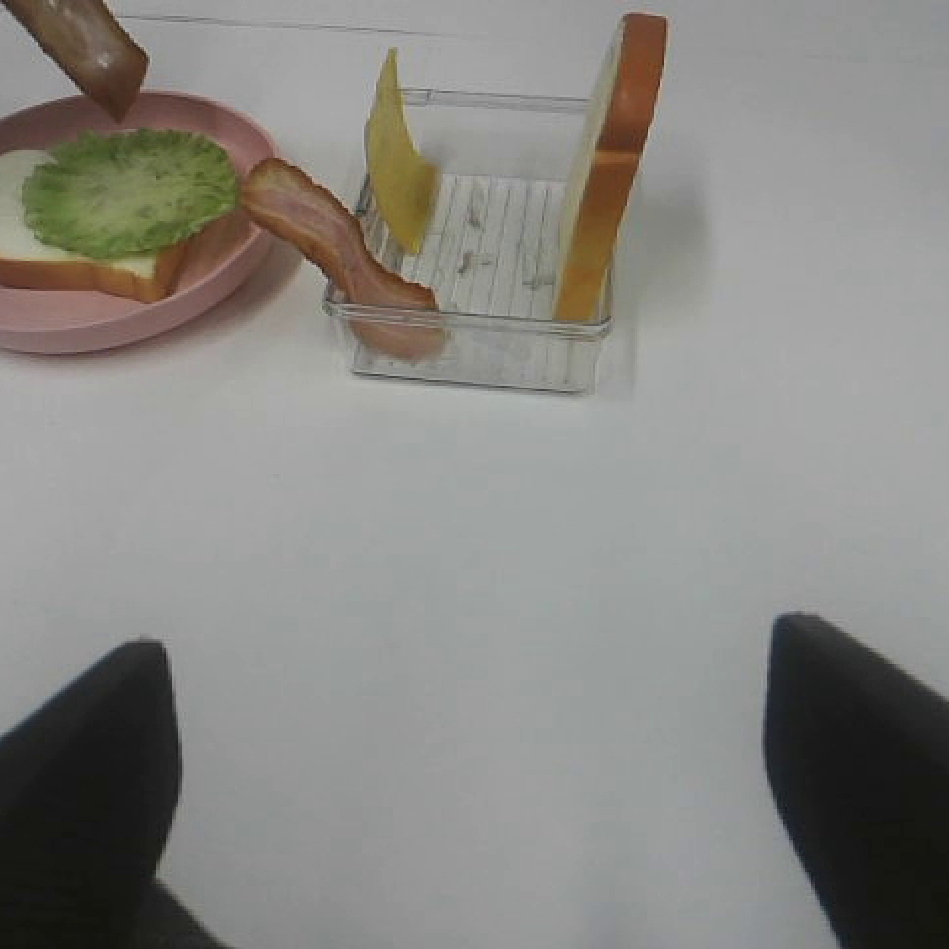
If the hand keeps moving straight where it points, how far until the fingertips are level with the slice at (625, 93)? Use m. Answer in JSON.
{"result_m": 0.348}
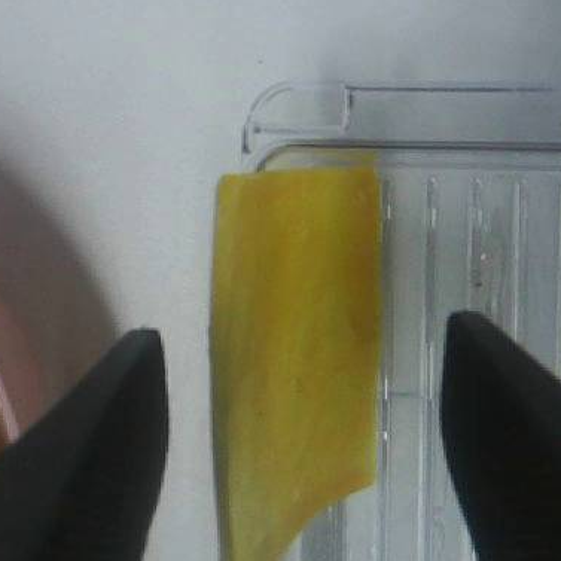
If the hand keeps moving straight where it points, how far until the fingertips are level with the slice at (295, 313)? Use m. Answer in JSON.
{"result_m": 0.025}
